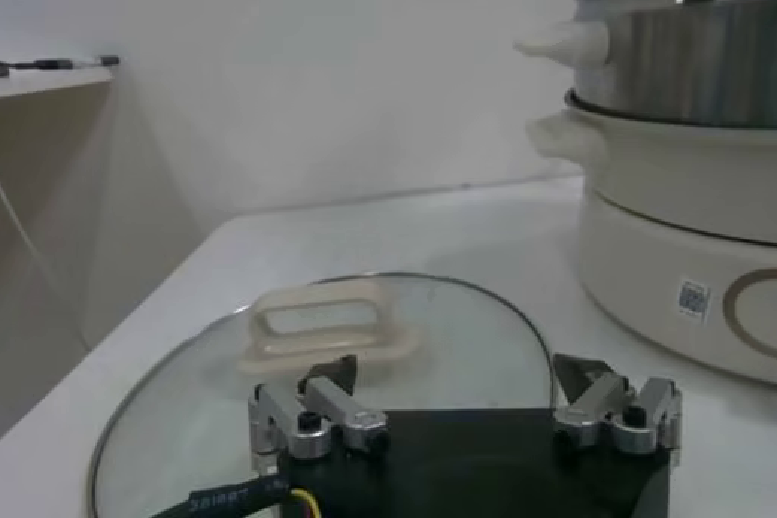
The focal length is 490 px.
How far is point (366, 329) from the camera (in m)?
0.309
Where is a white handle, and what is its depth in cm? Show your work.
Pixel: (570, 42)
Endpoints: (513, 44), (609, 44)
Size in the image = 609 − 513 = 96 px
Physical size ≈ 5.6 cm
Distance from the camera = focal length × physical size ÷ size in the image = 490 × 5.6 ÷ 96 = 28.6 cm
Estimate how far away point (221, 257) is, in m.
0.547
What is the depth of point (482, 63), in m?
0.596
